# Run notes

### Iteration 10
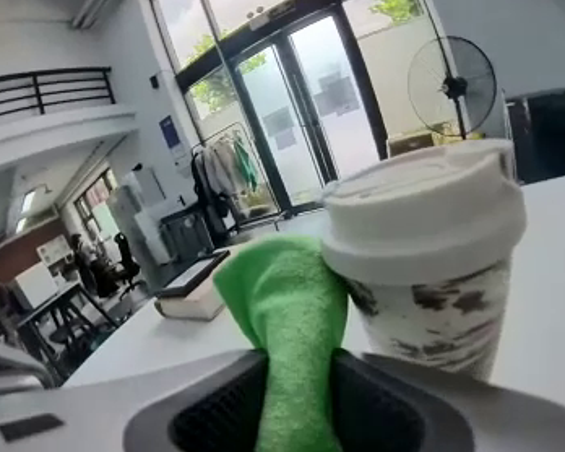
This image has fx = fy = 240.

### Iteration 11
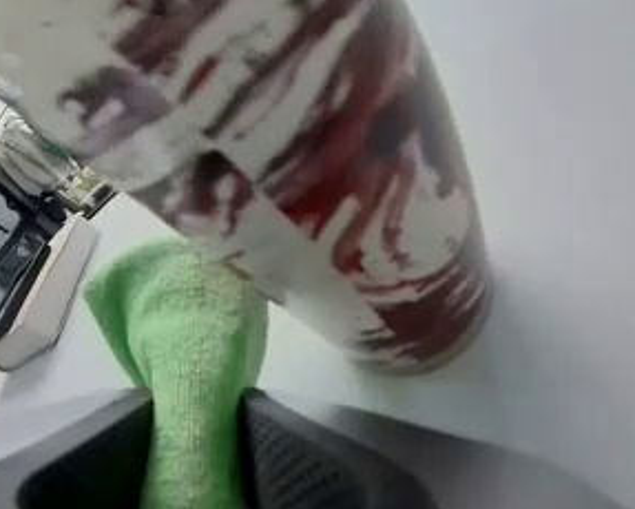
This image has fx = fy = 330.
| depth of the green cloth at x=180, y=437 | 9 centimetres |
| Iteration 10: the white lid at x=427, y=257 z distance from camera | 7 centimetres |
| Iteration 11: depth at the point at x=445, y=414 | 12 centimetres |
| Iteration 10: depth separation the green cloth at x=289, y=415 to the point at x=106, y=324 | 170 centimetres |
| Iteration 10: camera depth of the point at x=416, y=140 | 224 centimetres |
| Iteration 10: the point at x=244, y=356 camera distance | 10 centimetres |
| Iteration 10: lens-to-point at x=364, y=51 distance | 245 centimetres |
